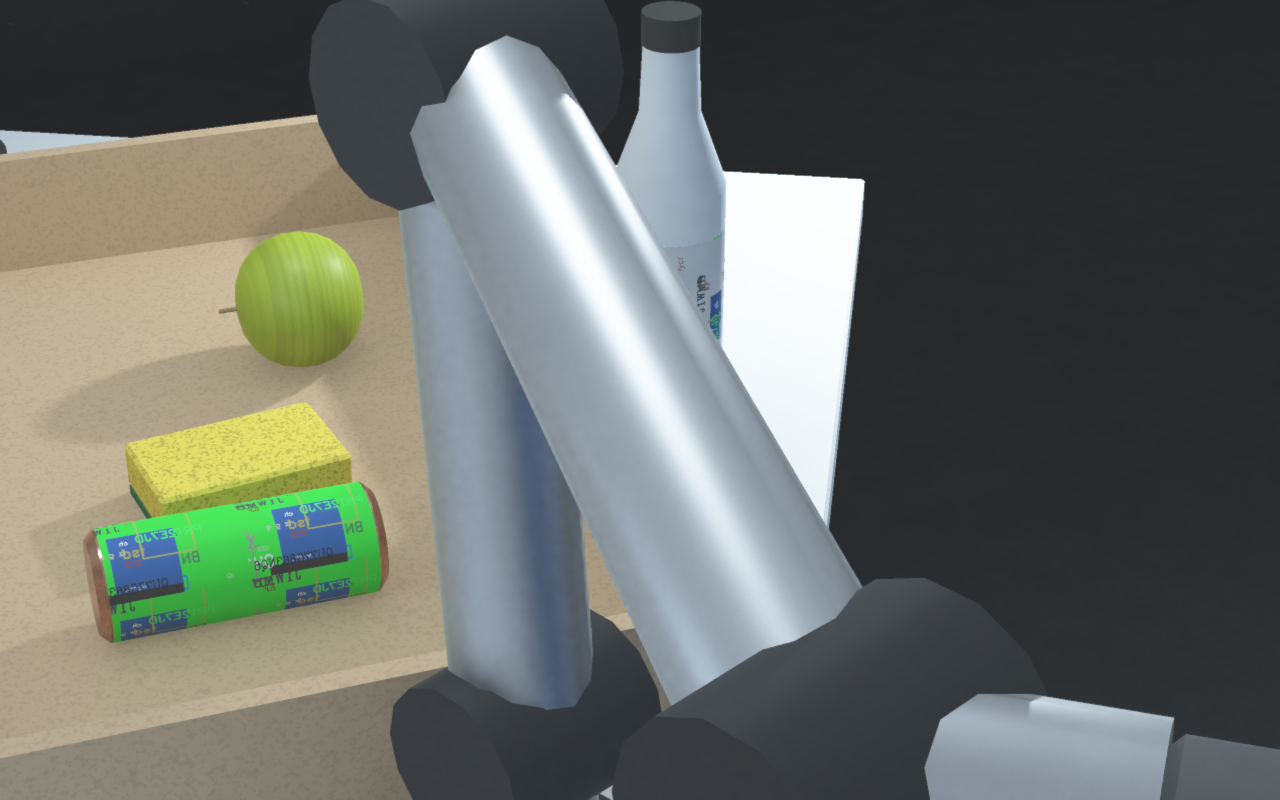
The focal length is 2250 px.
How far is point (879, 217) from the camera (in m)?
3.348
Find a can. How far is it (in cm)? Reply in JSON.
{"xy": [235, 561], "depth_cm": 102.5}
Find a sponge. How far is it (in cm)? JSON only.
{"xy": [236, 461], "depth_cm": 112.7}
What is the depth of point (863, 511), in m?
2.618
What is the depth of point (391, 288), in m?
1.367
